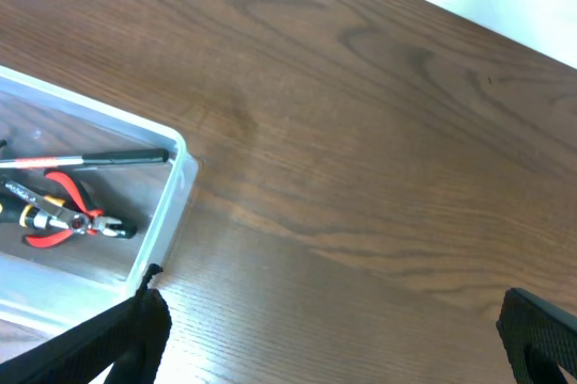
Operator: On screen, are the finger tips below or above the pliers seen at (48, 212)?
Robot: below
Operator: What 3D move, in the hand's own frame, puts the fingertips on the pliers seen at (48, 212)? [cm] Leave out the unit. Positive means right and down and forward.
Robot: (-28.3, 9.1, 22.8)
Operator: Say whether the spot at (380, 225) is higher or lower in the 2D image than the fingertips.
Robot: higher
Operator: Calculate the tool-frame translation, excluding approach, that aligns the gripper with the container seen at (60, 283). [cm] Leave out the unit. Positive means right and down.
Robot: (-28.9, 17.0)
